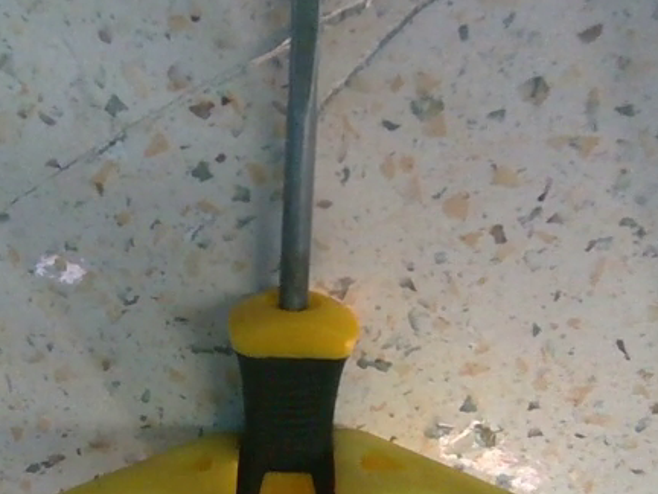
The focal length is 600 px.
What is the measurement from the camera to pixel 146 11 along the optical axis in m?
0.07

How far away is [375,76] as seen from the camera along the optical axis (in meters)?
0.08

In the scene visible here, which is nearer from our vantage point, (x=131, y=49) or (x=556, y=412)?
(x=131, y=49)

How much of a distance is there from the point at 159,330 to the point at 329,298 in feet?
0.08

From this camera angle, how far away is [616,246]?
86 millimetres

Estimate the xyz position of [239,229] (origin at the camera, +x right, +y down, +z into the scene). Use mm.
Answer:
(-12, -2, 81)

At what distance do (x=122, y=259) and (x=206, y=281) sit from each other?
0.040ft

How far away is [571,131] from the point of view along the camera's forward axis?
0.263 ft

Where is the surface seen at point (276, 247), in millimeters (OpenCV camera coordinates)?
(-7, 0, 82)

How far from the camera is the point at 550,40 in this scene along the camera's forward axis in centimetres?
7.6

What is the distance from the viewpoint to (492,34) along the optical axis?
0.08 meters

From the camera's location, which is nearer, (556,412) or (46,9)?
(46,9)

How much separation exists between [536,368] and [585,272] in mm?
16

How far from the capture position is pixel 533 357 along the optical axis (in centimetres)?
9.0

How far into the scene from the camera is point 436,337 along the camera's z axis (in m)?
0.09

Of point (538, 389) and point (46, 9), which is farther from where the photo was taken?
point (538, 389)

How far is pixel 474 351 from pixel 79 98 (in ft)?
0.21

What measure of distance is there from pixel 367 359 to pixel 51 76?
59mm

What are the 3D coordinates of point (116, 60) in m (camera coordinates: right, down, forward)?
(-0.027, -0.024, 0.073)

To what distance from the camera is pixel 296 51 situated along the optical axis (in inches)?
2.90
